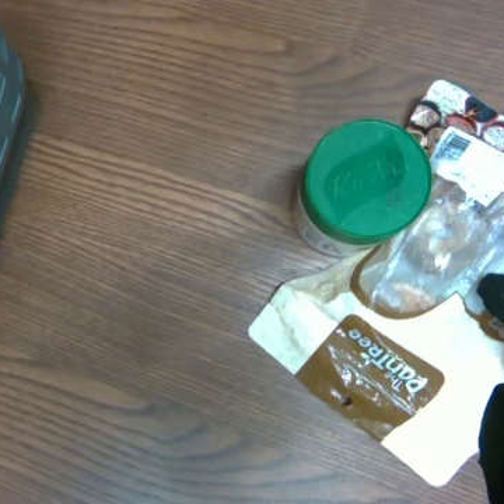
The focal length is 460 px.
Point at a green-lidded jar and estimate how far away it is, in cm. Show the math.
Location: (364, 189)
Opposite edges: (308, 163), (416, 217)
Size in the image = sqrt((416 - 308)^2 + (217 - 163)^2) = 121 px
Physical size: about 6.0 cm
Depth = focal length * physical size / size in the image = 460 * 6.0 / 121 = 22.8 cm
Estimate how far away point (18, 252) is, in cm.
34.5
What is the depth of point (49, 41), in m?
0.363
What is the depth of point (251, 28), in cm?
34.5
